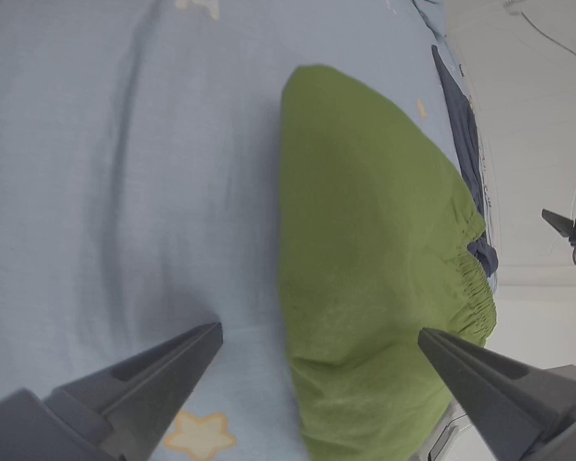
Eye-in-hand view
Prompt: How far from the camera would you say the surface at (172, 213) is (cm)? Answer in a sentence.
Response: Measured from the camera, the surface at (172, 213) is 8.9 cm away.

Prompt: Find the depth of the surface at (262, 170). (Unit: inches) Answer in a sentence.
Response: The camera is separated from the surface at (262, 170) by 4.5 in.

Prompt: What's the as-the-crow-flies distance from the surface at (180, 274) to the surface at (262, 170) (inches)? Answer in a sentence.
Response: The distance from the surface at (180, 274) to the surface at (262, 170) is 2.6 in.

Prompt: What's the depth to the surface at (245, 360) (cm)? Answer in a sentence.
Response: In camera coordinates, the surface at (245, 360) has a depth of 10.2 cm.

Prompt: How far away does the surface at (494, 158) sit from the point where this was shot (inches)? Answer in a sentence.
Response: In this image, the depth of the surface at (494, 158) is roughly 23.2 in.

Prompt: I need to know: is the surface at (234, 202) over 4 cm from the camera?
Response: Yes

